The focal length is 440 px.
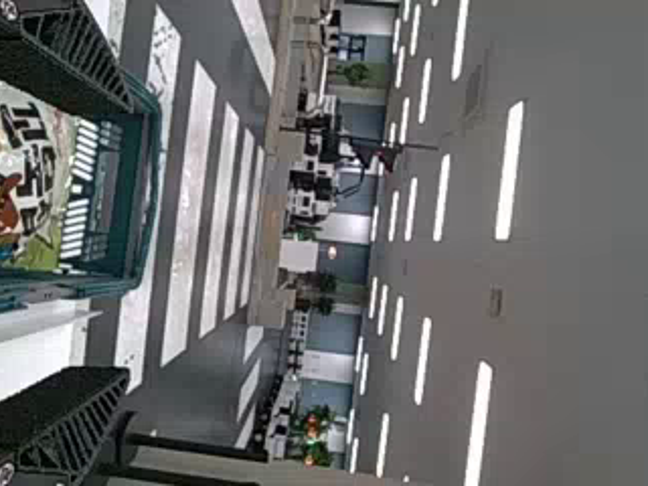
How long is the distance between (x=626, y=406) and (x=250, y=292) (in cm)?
508.7

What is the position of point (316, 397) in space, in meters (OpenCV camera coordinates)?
(-0.268, 5.332, 15.125)

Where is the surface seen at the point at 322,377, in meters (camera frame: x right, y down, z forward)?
(-0.060, 4.644, 15.179)

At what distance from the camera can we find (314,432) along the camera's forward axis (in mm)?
10127

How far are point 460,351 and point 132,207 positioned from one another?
497.2 cm

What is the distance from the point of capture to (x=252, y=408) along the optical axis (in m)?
8.129

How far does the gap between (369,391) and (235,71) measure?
9.023 meters

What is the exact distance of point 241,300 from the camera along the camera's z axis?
603.3 cm

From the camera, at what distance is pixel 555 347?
305.6 centimetres

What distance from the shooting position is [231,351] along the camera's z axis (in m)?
5.666

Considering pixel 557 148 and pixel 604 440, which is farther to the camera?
pixel 557 148

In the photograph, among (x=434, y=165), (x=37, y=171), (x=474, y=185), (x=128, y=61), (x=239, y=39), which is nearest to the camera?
(x=37, y=171)

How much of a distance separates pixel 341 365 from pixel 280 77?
11.051m

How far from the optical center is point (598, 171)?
111.68 inches

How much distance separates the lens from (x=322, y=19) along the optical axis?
681.8 centimetres

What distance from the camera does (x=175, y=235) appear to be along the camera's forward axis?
309.3 centimetres

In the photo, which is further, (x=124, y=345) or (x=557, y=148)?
(x=557, y=148)

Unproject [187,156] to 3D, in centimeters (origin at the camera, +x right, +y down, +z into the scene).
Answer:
(-100.5, -63.3, 315.7)

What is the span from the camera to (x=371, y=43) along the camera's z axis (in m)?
14.654

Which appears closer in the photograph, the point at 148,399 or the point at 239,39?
the point at 148,399

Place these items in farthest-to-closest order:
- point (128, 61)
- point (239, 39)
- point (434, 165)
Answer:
point (434, 165)
point (239, 39)
point (128, 61)

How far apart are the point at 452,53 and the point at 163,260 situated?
5.984 m

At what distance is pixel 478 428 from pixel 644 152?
2773mm
